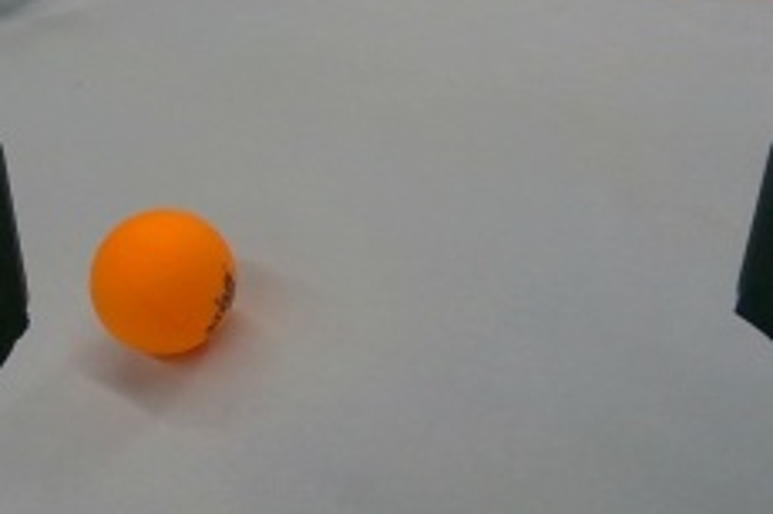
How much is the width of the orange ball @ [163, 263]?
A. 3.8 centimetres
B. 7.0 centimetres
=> A. 3.8 centimetres
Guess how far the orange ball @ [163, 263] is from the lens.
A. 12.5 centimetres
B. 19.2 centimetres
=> B. 19.2 centimetres
